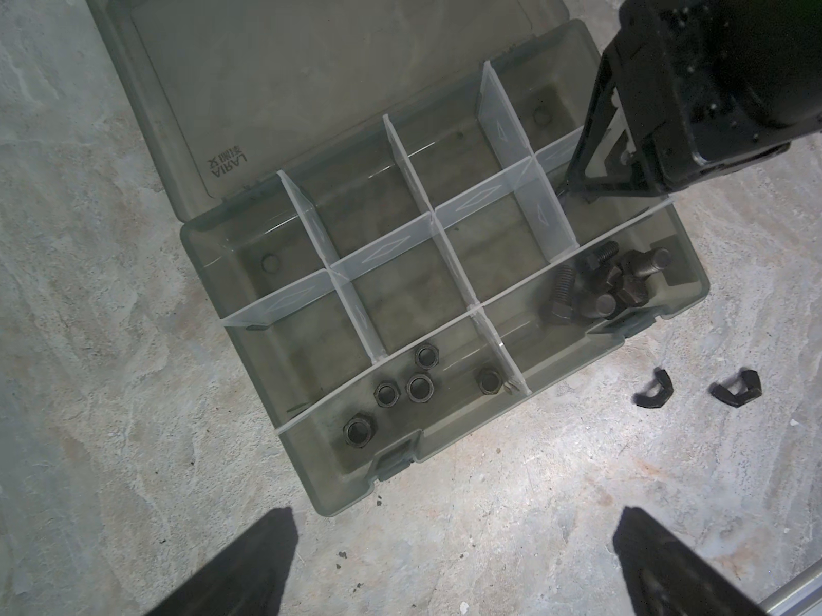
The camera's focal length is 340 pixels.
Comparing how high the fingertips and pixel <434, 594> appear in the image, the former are higher.
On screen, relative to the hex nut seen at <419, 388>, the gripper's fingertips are lower.
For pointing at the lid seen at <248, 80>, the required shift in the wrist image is up.
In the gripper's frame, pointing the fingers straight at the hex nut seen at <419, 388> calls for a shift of 0.030 metres to the left and 0.072 metres down.
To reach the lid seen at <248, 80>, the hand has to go left.
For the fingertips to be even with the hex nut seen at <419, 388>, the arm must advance 0.151 metres.
